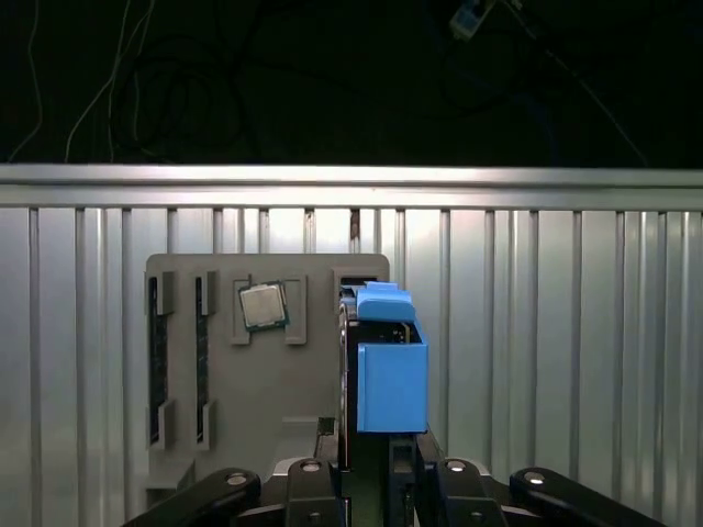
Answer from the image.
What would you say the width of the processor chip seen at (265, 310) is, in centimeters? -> 3.6 cm, roughly.
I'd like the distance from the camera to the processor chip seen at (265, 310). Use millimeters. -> Its depth is about 360 mm.
